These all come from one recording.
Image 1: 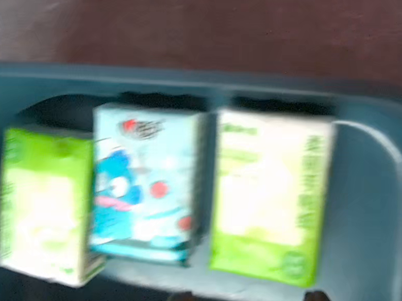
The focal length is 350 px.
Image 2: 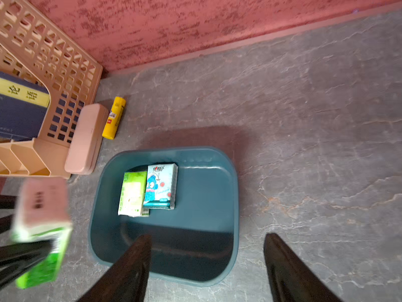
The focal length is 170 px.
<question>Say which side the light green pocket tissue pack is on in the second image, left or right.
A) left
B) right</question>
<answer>A)</answer>
